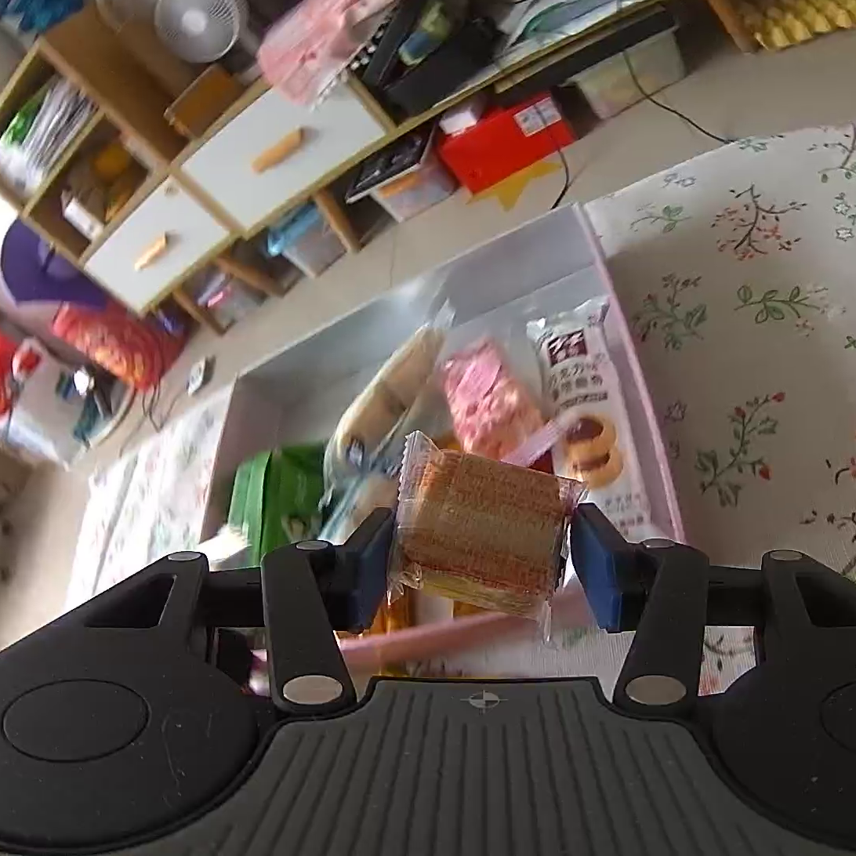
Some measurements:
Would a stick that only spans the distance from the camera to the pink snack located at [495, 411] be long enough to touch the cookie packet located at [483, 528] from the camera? yes
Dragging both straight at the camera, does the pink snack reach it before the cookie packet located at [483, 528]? no
